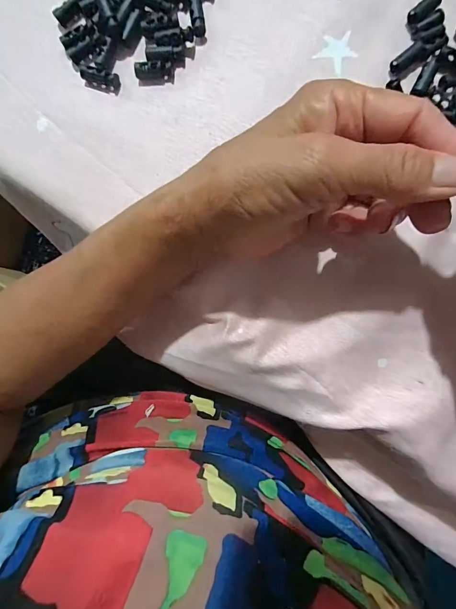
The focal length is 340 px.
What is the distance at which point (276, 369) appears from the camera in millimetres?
214

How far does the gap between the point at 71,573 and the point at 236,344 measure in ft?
0.442

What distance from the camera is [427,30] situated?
201 millimetres

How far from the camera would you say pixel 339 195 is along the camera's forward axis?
13.8cm

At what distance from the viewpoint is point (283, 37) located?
213 millimetres

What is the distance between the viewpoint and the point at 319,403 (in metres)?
0.215

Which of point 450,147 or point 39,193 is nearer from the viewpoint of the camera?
point 450,147

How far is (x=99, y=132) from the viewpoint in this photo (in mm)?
229

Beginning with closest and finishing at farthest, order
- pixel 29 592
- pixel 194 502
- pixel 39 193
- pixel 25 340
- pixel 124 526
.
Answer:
pixel 29 592 → pixel 124 526 → pixel 194 502 → pixel 25 340 → pixel 39 193

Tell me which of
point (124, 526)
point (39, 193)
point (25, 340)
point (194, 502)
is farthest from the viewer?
point (39, 193)

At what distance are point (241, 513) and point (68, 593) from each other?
85mm

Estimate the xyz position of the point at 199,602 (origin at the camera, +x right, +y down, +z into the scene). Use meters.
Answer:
(-0.012, 0.125, 0.143)

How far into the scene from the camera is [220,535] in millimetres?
166

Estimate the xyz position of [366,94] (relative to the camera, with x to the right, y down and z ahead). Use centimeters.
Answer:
(6.0, -9.1, 14.8)

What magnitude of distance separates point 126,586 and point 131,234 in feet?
0.511

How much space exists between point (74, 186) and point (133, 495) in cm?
19.3

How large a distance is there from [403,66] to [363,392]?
0.647 ft

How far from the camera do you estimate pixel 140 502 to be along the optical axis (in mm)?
171

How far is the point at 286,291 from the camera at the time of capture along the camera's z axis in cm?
21.1

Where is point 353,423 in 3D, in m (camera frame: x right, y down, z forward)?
(0.076, 0.072, 0.206)

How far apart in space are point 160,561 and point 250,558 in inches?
1.74

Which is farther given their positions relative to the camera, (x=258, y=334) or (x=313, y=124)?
(x=258, y=334)
